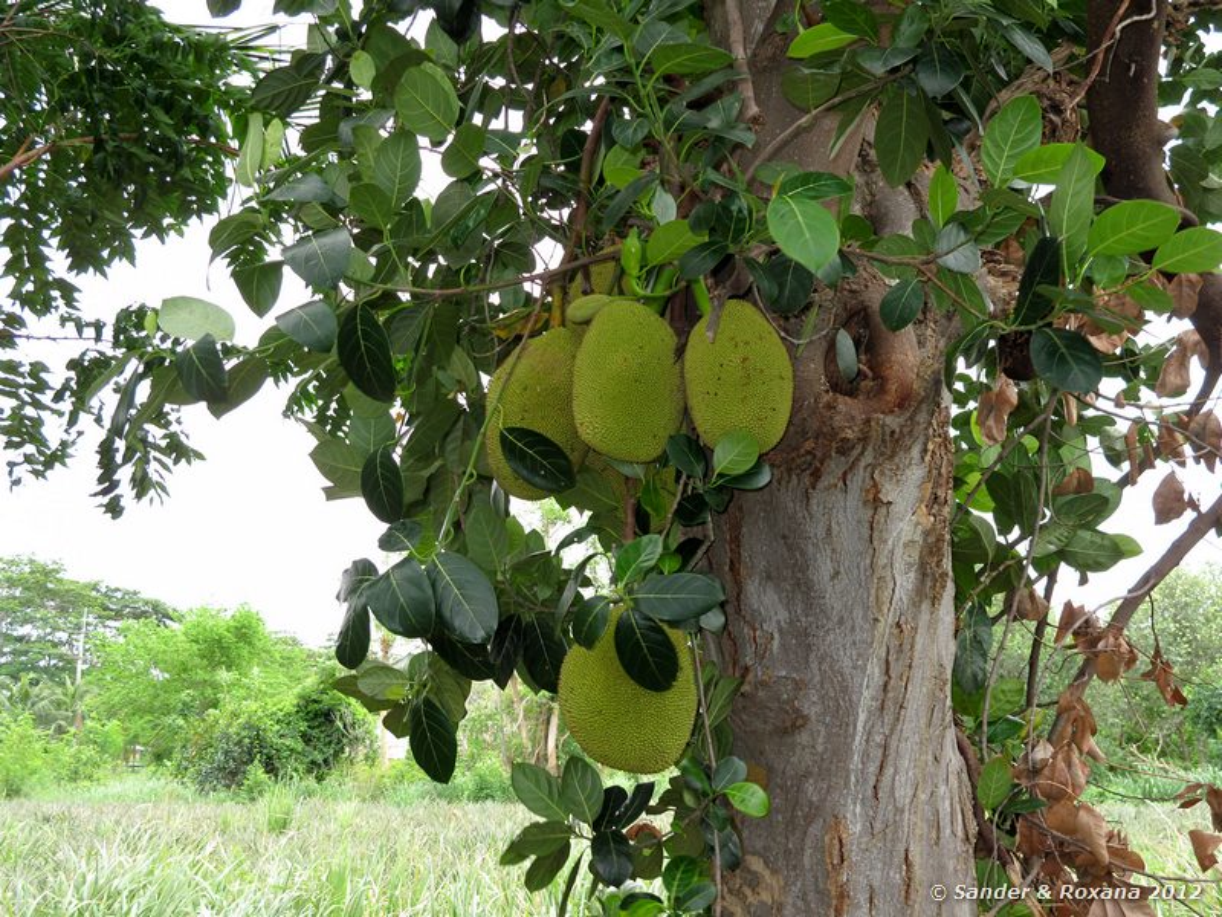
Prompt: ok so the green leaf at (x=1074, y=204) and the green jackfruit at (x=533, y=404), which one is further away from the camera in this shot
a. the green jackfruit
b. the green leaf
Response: a

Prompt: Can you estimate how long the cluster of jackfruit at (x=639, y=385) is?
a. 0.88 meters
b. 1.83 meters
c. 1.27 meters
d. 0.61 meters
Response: d

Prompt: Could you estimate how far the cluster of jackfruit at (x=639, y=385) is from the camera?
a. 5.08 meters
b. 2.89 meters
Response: b

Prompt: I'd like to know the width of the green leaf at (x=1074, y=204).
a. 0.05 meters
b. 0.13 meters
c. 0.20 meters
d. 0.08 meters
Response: d

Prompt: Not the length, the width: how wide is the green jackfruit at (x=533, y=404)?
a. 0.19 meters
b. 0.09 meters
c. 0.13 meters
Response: a

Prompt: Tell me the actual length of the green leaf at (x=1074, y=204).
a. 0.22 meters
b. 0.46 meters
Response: a

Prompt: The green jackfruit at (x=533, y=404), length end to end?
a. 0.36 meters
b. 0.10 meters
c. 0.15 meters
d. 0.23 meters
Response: a

